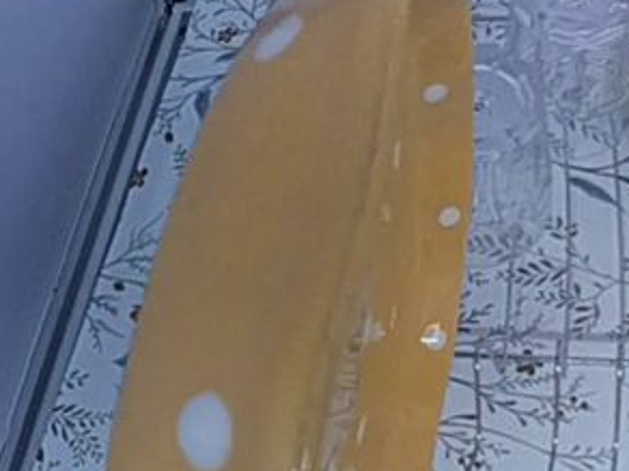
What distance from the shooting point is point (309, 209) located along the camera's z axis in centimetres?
6.6

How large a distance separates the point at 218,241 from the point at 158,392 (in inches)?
0.61

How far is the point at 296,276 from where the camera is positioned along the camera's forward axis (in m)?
0.064

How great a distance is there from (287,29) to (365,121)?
0.059 ft

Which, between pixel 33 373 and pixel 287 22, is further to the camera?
pixel 33 373

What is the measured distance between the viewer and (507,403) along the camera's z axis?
0.370 meters

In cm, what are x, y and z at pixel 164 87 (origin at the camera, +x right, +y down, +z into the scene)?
(-11.1, -11.1, 53.1)

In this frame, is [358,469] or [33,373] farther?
[33,373]

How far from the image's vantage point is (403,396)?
205mm

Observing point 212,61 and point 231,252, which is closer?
point 231,252

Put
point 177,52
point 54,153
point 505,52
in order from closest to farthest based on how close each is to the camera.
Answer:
point 505,52, point 54,153, point 177,52

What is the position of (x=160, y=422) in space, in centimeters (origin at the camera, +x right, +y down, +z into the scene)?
(-1.4, 1.8, 6.6)

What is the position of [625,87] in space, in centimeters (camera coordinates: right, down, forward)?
(17.5, -7.7, 37.9)

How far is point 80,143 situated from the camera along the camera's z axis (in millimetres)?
521

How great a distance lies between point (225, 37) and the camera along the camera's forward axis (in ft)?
1.735

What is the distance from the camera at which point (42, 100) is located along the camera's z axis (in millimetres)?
475

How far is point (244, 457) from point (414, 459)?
160 millimetres

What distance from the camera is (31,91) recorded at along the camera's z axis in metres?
0.462

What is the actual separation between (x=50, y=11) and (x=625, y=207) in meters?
0.400

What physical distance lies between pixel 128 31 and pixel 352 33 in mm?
551

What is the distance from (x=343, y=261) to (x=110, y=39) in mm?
543

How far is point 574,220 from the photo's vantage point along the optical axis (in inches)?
16.13

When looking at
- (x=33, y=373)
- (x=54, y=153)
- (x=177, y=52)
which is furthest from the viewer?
(x=177, y=52)
